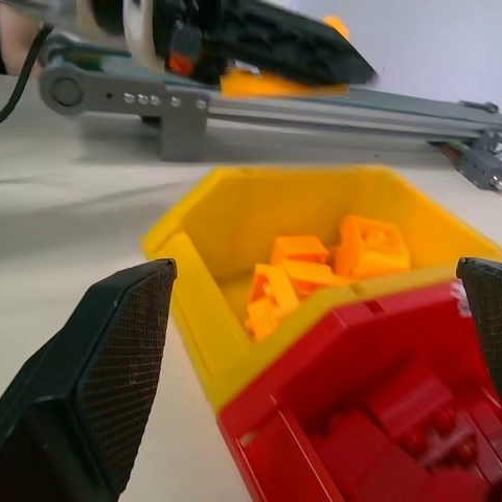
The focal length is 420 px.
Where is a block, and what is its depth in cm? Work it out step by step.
Pixel: (304, 248)
Edges: (273, 250), (326, 249)
Size in pixels = sqrt((326 - 273)^2 + (250 - 249)^2) = 53 px
Real size ≈ 3.5 cm
Distance from the camera = focal length * real size / size in pixels = 420 * 3.5 / 53 = 27.7 cm
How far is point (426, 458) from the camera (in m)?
0.172
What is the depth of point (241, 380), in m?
0.161
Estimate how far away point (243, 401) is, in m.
0.155
